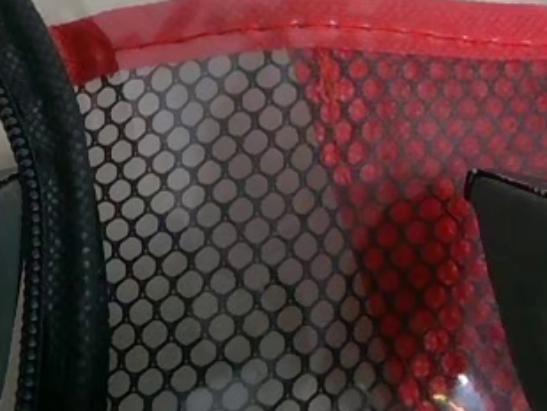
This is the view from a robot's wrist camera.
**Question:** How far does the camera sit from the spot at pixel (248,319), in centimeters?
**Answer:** 10.2 centimeters

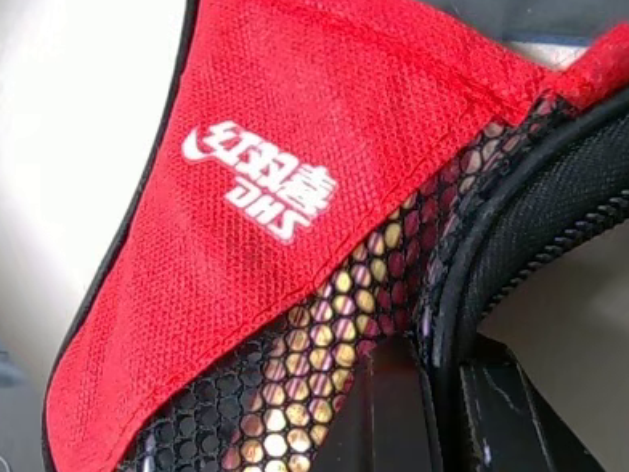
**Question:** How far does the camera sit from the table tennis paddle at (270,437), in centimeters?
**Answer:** 10.0 centimeters

